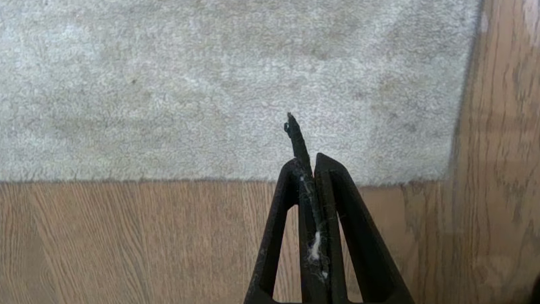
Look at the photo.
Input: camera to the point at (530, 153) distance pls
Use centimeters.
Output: 46.3 cm
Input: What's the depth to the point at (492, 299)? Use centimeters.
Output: 53.0 cm
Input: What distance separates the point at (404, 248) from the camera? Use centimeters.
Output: 50.9 cm
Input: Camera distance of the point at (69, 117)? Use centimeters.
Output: 46.1 cm
